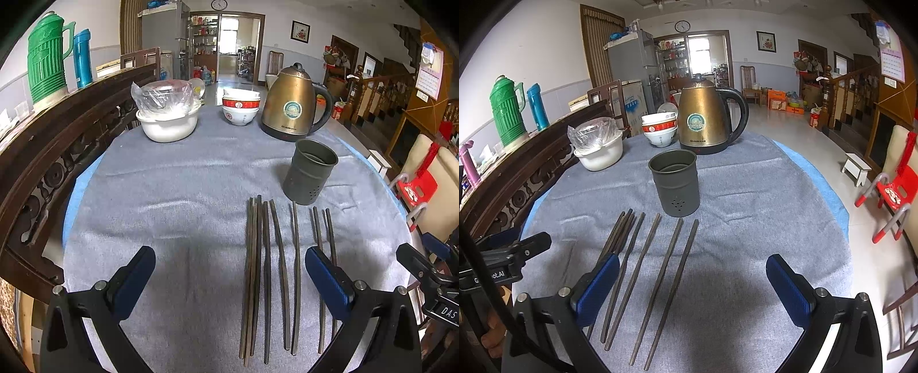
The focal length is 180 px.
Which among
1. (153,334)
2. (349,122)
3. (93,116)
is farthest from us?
(349,122)

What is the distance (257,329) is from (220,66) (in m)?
5.36

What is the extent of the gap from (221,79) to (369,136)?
3.82 meters

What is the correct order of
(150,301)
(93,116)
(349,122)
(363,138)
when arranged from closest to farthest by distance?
(150,301) → (93,116) → (363,138) → (349,122)

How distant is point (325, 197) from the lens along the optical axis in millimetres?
357

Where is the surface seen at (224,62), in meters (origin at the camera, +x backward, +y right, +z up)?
(-3.875, -0.129, 3.743)

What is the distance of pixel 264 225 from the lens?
0.30 m

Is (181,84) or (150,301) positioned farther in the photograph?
(181,84)

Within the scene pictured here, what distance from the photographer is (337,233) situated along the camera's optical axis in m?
0.29

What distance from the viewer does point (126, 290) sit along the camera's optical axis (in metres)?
0.07

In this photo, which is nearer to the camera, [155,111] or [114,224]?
[114,224]

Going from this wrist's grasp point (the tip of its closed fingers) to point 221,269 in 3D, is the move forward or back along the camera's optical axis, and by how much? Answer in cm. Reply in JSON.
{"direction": "forward", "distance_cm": 11.3}

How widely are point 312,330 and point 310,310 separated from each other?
3.2 centimetres

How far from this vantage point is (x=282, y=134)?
0.49m

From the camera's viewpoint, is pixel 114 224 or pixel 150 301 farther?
pixel 114 224

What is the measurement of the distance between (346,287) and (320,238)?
0.25 metres

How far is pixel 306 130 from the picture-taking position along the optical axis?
0.48m

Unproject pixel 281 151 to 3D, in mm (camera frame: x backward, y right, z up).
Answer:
(-468, 147, 126)

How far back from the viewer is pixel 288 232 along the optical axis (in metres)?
0.29

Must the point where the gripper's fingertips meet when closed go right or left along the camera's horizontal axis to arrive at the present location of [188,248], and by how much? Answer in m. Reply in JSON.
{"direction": "left", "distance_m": 0.064}

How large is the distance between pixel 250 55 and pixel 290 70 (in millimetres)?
4659

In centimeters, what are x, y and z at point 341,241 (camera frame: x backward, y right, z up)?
(-28.0, 21.6, -8.5)

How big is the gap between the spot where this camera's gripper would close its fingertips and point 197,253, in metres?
0.15

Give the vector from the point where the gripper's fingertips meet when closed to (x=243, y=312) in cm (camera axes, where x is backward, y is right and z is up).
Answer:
(-6.3, 1.9, -11.6)

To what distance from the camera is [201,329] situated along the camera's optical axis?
7.00 inches

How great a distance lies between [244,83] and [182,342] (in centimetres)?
463.3

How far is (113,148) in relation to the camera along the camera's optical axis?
0.43 metres
